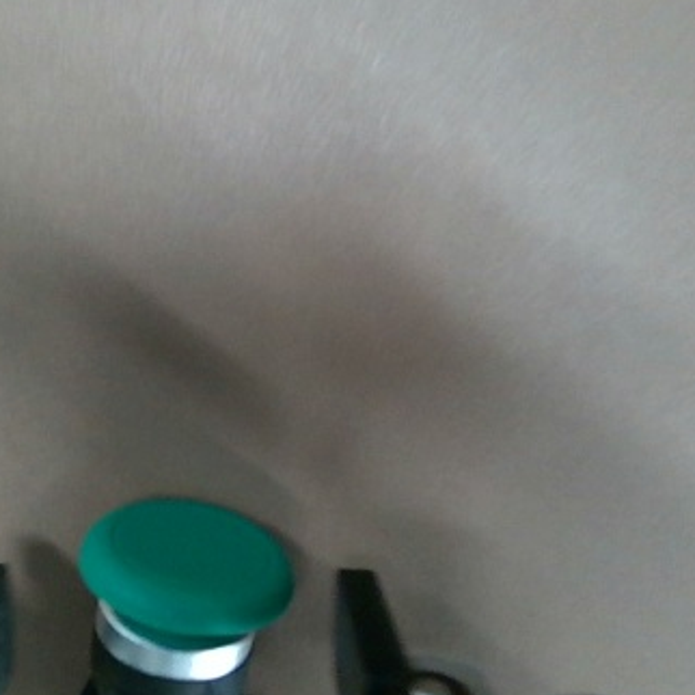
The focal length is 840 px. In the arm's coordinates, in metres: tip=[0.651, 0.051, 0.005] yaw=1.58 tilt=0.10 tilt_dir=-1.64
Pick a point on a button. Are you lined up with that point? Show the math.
Button: pixel (184, 596)
Spot straight below the gripper: (177, 611)
Gap right in the picture: about 0.004 m
Gap up in the picture: about 0.012 m
Picture right, in the arm's axes = (cos(yaw), sin(yaw)) = (cos(1.58), sin(1.58)) = (-0.009, 1.000)
Picture up, in the arm's axes = (-sin(yaw), cos(yaw)) = (-1.000, -0.009)
Move = gap right * picture right + gap up * picture up = 0.004 * (-0.009, 1.000) + 0.012 * (-1.000, -0.009) = (-0.012, 0.004) m
Target = tip + move = (0.651, 0.051) + (-0.012, 0.004) = (0.639, 0.055) m
Length of the move = sqrt((-0.012)^2 + 0.004^2) = 0.013 m
Lined up (within 0.02 m)? 0.013 < 0.02, so yes
